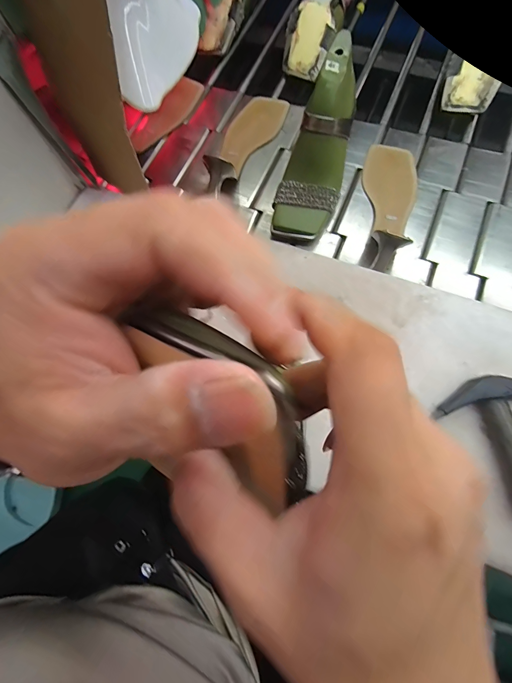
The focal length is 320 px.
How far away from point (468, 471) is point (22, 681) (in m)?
0.289

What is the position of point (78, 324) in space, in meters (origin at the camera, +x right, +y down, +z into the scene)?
(-0.049, -0.005, 0.088)

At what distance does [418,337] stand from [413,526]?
0.985 ft

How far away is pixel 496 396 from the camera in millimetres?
299

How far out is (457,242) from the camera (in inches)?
17.27

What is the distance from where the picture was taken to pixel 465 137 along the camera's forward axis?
49.7cm

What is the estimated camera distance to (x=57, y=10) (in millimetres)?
268

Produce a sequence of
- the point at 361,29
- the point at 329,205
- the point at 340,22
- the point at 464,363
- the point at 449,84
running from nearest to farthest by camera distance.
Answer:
the point at 464,363 < the point at 329,205 < the point at 449,84 < the point at 340,22 < the point at 361,29

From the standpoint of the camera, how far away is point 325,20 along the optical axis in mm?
520

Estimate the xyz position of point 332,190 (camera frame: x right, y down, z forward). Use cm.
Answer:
(10.4, -20.5, 43.1)

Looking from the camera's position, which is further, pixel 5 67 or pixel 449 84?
pixel 449 84

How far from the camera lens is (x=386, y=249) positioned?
0.388 meters

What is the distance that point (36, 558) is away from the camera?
351 millimetres

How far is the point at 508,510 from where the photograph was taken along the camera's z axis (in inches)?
11.47

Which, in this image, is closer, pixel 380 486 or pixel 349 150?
pixel 380 486

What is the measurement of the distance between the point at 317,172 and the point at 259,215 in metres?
0.098

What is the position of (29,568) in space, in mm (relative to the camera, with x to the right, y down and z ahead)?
(-247, 248, 345)

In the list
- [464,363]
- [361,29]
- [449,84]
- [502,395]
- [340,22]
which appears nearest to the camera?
[502,395]

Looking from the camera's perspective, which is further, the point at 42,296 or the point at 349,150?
the point at 349,150

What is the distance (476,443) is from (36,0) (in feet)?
1.862

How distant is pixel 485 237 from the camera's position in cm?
43.8

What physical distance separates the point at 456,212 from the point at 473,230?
0.035 m

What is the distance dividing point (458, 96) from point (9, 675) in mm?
805
